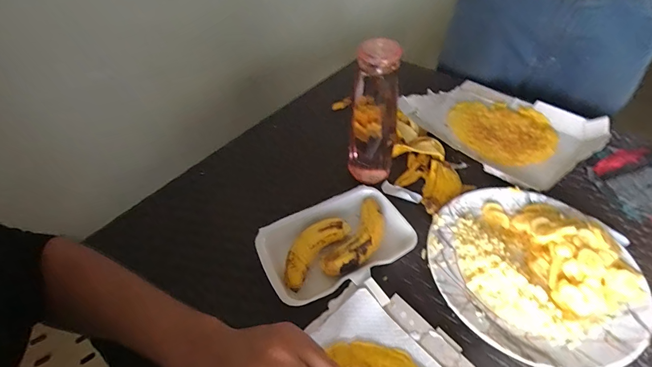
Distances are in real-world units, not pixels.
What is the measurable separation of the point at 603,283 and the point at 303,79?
0.92m

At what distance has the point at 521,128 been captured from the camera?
0.57 m

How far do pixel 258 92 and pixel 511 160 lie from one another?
0.73m

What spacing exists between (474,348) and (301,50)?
86.2cm

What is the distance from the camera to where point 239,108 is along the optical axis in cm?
106.7

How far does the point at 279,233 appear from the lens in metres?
0.42

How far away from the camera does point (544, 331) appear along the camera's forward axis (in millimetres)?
343

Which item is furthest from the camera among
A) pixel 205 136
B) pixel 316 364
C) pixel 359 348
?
pixel 205 136

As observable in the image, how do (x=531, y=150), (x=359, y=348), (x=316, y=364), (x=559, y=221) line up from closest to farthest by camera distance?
1. (x=316, y=364)
2. (x=359, y=348)
3. (x=559, y=221)
4. (x=531, y=150)

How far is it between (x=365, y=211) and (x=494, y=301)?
0.571 ft

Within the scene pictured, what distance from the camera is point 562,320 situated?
0.35 metres

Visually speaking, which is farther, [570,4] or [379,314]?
[570,4]

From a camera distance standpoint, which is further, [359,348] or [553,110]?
[553,110]

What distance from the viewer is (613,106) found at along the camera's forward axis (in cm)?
66.3

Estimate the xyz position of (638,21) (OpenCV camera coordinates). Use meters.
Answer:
(0.513, -0.266, 0.569)

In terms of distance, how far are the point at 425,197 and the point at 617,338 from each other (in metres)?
0.24

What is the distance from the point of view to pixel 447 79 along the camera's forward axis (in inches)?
28.84

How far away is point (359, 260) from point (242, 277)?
0.35 meters

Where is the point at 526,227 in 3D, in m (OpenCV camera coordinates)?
(0.245, 0.054, 0.423)

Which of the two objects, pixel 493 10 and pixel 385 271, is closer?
pixel 385 271

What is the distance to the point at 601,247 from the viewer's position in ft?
1.24

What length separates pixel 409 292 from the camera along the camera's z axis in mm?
391

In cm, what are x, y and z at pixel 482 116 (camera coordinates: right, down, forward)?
(26.8, -11.4, 59.6)
